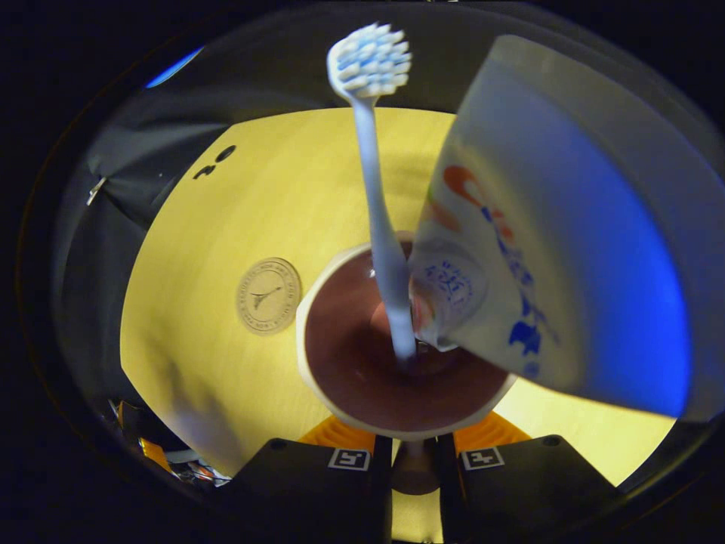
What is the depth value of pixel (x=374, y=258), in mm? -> 91
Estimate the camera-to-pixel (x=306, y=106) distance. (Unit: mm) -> 367
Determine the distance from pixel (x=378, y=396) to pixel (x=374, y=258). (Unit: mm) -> 64
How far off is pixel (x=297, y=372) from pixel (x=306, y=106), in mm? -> 505
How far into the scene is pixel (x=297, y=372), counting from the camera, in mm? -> 223
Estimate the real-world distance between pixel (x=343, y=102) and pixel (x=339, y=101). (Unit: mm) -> 9
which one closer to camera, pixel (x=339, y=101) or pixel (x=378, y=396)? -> pixel (x=378, y=396)
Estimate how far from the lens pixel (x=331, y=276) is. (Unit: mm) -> 87
